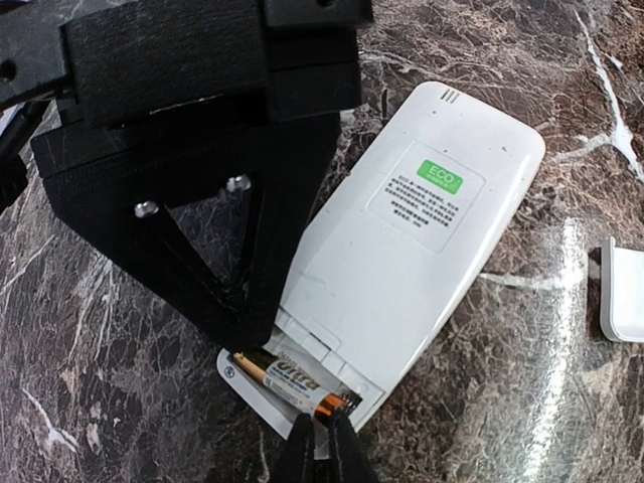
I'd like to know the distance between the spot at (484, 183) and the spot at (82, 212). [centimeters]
Somewhere around 11.1 cm.
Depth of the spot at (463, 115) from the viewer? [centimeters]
The spot at (463, 115) sits about 11.0 cm away.
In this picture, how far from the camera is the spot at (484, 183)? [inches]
3.9 in or so.
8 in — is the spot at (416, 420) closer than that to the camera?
Yep.
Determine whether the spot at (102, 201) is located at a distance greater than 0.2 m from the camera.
Nope.
